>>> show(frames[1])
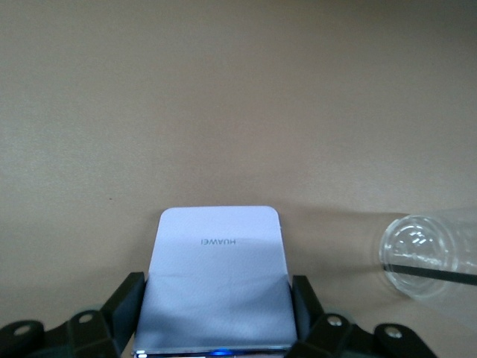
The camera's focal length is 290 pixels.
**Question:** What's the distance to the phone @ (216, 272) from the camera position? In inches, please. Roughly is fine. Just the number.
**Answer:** 6

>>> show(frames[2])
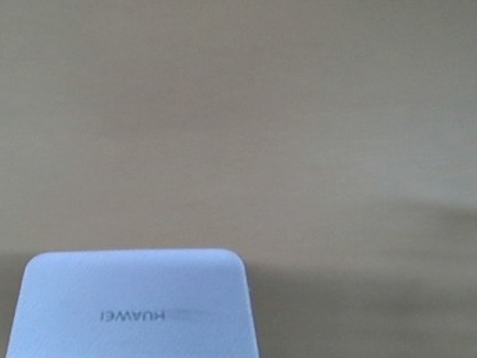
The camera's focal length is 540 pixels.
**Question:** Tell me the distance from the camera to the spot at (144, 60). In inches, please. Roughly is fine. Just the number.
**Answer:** 10

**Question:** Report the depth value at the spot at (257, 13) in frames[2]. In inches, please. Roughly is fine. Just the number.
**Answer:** 10

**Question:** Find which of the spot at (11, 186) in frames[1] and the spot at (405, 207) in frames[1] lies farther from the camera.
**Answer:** spot at (405, 207) in frames[1]

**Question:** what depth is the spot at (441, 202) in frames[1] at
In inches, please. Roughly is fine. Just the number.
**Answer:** 9

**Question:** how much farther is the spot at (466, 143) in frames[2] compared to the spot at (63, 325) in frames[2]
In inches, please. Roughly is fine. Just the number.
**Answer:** 6

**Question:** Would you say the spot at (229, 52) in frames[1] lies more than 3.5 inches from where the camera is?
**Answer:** yes

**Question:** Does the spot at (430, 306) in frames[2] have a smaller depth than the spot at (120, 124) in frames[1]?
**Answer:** no

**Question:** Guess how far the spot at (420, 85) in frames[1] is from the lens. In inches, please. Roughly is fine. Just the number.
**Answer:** 9

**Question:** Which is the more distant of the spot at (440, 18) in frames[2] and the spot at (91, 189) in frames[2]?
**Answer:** spot at (440, 18) in frames[2]

